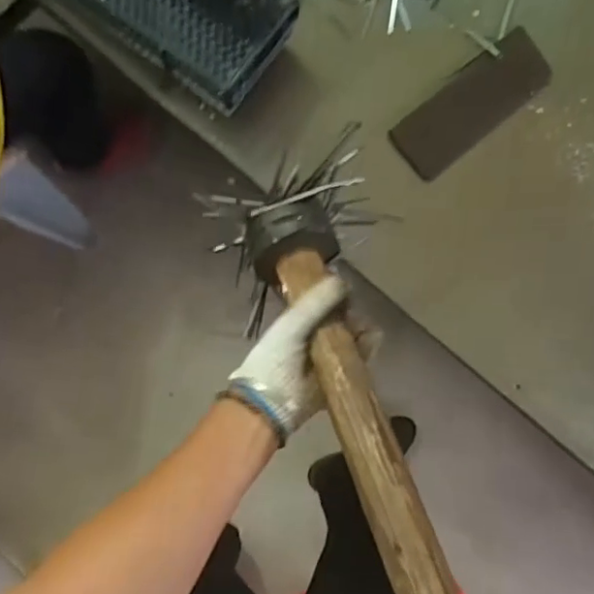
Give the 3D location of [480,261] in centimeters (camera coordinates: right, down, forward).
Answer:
(25.0, -4.9, 79.7)

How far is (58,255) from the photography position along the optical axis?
4.151ft

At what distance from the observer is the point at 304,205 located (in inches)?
20.33

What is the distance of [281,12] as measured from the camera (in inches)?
28.57

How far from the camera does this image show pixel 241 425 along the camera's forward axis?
43.4 centimetres

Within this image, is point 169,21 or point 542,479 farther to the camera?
point 542,479

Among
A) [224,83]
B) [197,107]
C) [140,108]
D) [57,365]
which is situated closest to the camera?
[224,83]

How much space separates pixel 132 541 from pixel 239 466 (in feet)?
0.305

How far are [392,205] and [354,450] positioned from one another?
0.475m

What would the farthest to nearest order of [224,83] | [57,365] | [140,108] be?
[57,365]
[140,108]
[224,83]

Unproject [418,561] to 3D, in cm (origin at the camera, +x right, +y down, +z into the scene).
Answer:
(8.1, 17.8, 38.6)

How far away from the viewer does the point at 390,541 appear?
0.396 m

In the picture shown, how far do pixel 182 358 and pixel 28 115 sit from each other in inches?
21.45

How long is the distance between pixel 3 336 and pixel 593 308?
44.75 inches

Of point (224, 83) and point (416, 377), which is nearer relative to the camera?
point (224, 83)

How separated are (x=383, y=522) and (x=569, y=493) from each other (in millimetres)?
1220

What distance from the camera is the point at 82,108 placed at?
1.192m

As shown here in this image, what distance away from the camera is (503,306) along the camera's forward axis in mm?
787

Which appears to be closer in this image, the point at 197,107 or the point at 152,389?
the point at 197,107

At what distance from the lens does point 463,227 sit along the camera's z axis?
0.803m

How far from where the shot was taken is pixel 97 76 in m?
1.168

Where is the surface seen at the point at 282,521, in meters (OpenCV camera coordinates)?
(-0.030, 0.482, 1.258)

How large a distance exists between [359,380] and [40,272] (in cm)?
99.7
